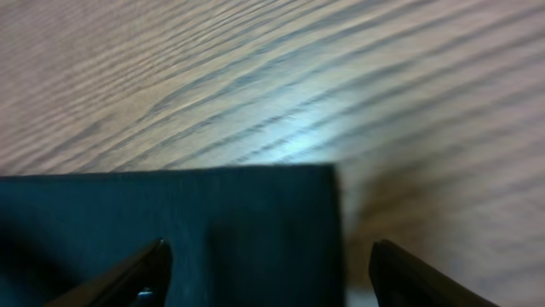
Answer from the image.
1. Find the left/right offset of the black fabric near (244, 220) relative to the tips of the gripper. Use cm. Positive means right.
-1.1
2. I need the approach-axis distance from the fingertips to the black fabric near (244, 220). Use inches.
1.0
